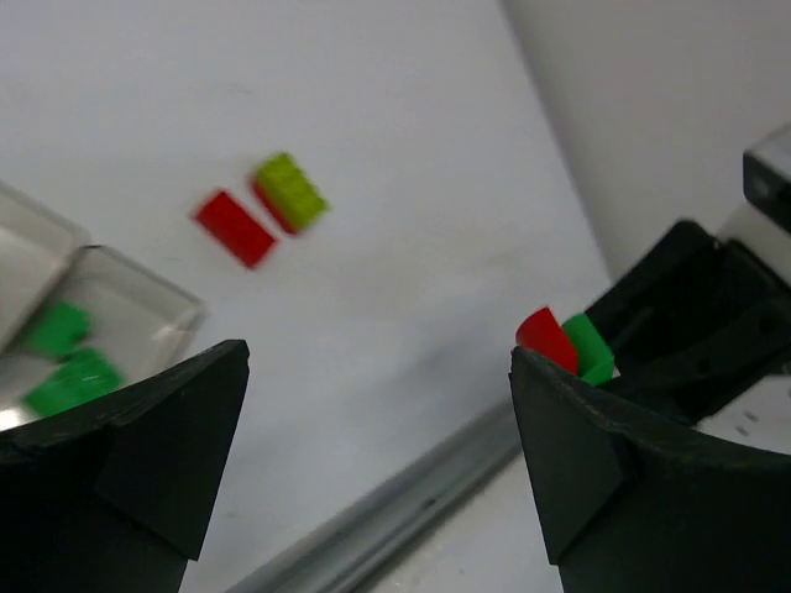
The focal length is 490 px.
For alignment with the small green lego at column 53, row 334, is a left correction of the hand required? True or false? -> true
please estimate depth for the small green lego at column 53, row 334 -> about 11.3 inches
